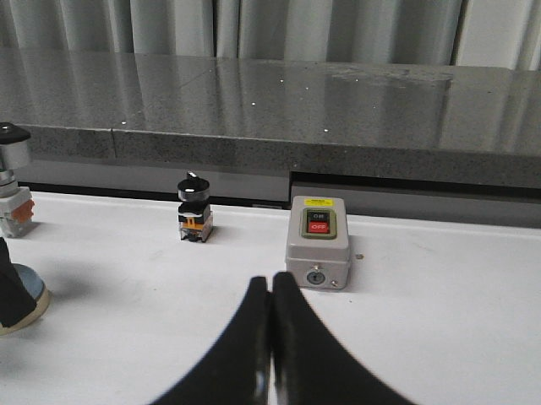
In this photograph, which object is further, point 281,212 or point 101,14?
point 101,14

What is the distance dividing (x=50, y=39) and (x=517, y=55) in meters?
1.208

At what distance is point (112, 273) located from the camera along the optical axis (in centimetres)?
41.7

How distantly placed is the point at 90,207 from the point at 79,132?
95 mm

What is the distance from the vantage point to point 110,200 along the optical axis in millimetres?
555

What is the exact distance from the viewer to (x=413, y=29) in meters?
1.030

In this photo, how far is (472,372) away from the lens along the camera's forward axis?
0.315 meters

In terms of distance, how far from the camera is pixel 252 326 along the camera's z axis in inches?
3.33

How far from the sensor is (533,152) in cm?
46.5

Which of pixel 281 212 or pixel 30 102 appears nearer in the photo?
pixel 281 212

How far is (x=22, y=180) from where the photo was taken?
0.579 metres

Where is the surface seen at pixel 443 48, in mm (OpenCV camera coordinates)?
(424, -349, 1014)

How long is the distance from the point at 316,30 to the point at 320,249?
0.819 metres

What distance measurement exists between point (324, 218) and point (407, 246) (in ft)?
0.388

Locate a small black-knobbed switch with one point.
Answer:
(193,208)

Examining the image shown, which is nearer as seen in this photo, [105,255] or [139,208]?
[105,255]

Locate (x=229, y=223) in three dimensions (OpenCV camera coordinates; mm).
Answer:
(-47, 37, 508)

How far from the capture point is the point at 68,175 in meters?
0.566
